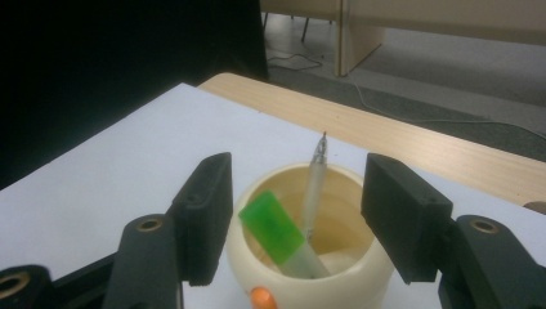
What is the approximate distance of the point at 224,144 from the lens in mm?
377

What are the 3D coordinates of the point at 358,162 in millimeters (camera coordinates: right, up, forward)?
(99, -10, 323)

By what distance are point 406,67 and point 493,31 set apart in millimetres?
598

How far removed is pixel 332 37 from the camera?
2190 millimetres

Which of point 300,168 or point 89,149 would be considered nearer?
point 300,168

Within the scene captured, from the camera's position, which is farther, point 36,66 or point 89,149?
point 36,66

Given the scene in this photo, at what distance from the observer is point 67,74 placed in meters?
0.78

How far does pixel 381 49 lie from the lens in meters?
2.00

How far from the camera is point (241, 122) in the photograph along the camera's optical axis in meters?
0.41

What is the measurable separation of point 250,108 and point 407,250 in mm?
377

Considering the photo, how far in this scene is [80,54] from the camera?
2.602 feet

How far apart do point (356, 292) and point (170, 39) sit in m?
1.11

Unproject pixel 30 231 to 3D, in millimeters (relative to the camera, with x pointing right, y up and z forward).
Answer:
(-271, -86, 311)

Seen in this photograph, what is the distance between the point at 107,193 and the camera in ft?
1.11

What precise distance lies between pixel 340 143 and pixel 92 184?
31.8 centimetres

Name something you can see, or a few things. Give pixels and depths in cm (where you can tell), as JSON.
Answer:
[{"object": "thin clear pen", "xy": [314, 187]}, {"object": "green-capped marker", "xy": [283, 238], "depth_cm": 16.7}]

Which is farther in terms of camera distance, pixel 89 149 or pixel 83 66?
pixel 83 66

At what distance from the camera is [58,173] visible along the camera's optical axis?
37.6 centimetres
